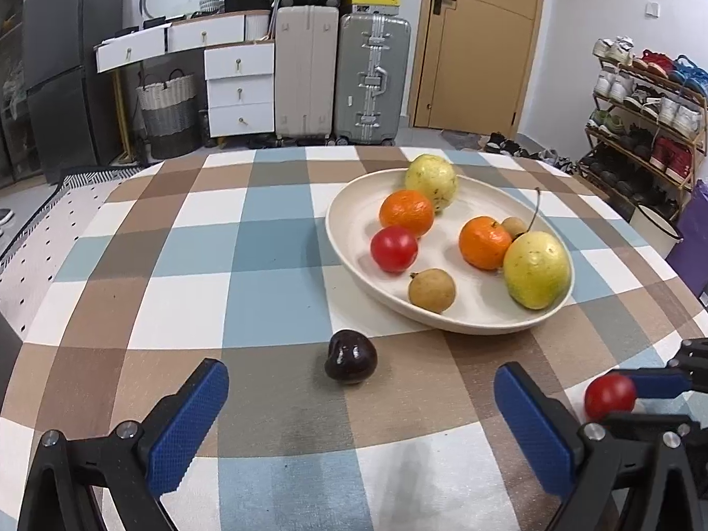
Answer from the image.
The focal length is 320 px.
Would it be correct to say the dark fruit at column 350, row 357 sits farther from the lens than the big orange at column 409, row 209?
[a] no
[b] yes
Answer:
[a] no
If the robot visits the pale yellow fruit at column 535, row 265 first and then the dark fruit at column 350, row 357, which way does it travel between them, left or right?
[a] left
[b] right
Answer:
[a] left
If both were the same real size, which would look bigger in the photo: the big orange at column 409, row 209 or the dark fruit at column 350, row 357?
[a] the big orange
[b] the dark fruit
Answer:
[b] the dark fruit
Would pushing the dark fruit at column 350, row 357 to the left, as seen from the camera, move it toward the pale yellow fruit at column 535, row 265?
[a] yes
[b] no
Answer:
[b] no
